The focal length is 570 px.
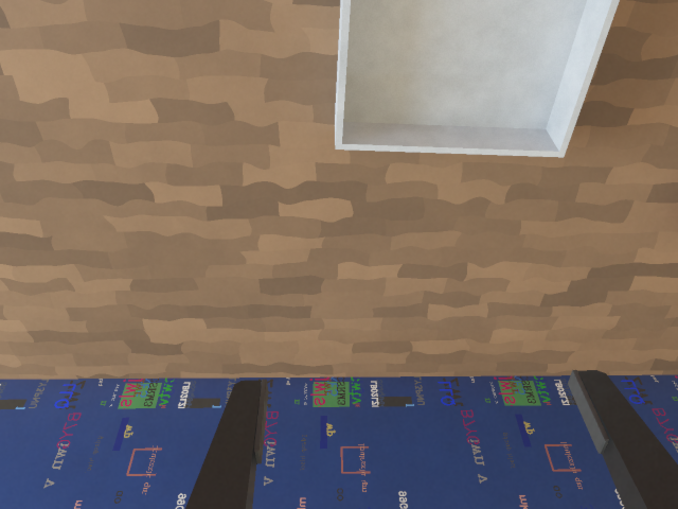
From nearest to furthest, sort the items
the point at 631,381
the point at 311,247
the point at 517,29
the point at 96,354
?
1. the point at 517,29
2. the point at 311,247
3. the point at 96,354
4. the point at 631,381

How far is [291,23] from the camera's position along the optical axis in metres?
0.384

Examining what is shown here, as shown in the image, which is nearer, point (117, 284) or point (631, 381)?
point (117, 284)

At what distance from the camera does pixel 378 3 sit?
37.3cm

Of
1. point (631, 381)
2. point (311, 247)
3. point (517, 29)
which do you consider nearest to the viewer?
point (517, 29)

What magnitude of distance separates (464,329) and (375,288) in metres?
0.113

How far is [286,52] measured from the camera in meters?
0.396

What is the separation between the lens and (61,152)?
17.50 inches

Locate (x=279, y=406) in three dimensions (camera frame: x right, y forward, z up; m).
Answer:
(-0.072, 0.683, -0.184)

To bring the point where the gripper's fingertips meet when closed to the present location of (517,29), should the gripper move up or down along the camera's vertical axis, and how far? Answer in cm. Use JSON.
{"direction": "up", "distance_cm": 18.3}

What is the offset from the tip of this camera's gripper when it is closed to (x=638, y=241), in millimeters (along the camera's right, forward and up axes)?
(254, 384, 42)

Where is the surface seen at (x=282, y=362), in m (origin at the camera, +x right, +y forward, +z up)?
(-0.062, 0.619, -0.118)

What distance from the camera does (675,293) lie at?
56.0cm

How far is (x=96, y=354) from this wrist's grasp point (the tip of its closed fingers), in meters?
0.554

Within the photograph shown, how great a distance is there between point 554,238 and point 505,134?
0.436 feet

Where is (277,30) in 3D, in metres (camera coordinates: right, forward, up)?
(-0.042, 0.386, 0.153)

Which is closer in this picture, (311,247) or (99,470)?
(311,247)

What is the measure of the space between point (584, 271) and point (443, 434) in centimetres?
25.2

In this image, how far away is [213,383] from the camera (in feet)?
2.321

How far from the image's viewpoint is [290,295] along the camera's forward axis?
55.2cm

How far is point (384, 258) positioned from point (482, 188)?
110 millimetres

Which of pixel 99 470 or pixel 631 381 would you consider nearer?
pixel 99 470

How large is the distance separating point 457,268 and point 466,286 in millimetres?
27

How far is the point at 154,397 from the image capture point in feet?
2.266

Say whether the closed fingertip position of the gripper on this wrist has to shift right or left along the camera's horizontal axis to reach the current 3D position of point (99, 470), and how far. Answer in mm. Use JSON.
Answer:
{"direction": "left", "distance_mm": 281}

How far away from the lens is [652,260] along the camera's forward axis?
531 mm

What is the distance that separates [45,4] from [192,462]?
0.470 meters
